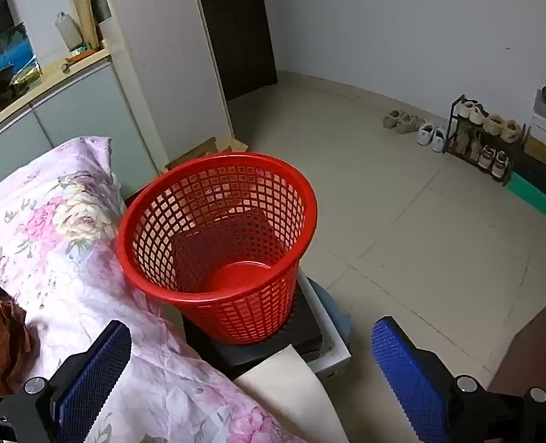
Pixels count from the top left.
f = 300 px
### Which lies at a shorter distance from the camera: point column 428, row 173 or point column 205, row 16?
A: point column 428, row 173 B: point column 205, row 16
A

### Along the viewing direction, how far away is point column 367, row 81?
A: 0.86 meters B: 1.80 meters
B

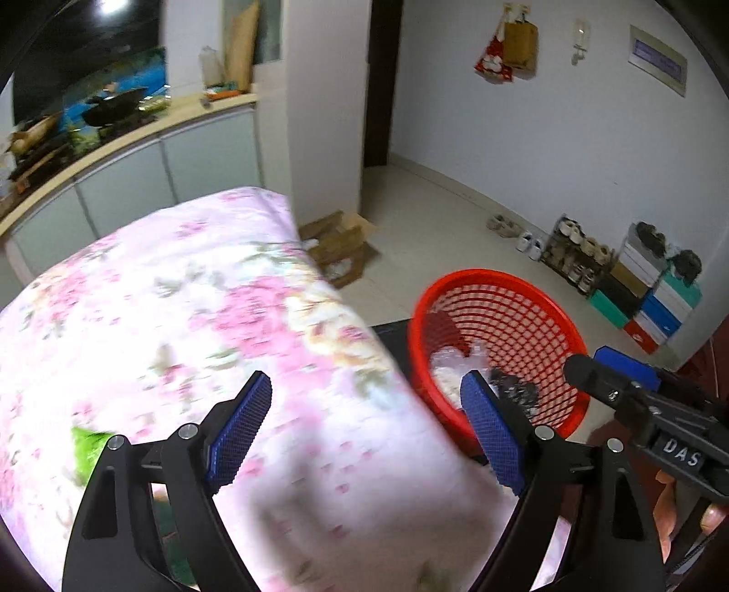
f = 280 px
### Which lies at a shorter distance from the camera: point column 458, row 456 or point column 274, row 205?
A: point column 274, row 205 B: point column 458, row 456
B

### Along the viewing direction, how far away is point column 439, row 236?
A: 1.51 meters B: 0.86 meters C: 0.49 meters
A

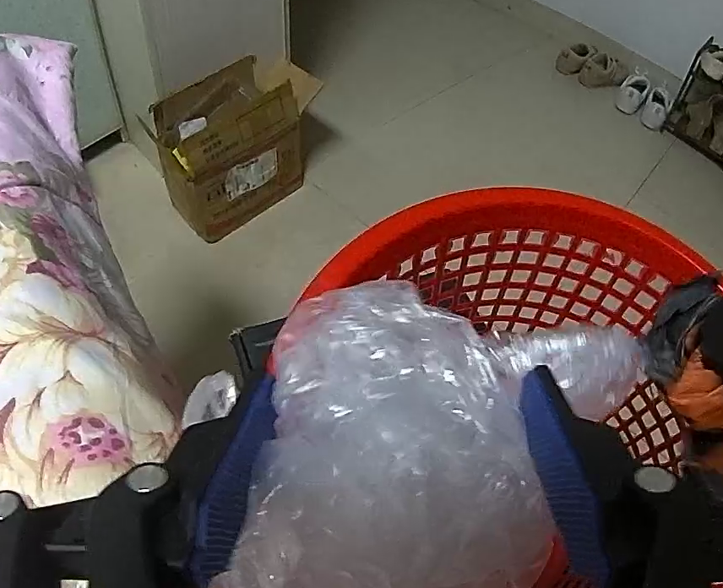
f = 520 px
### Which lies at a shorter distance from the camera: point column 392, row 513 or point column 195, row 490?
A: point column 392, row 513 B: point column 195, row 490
B

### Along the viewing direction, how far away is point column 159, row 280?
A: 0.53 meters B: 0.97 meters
B

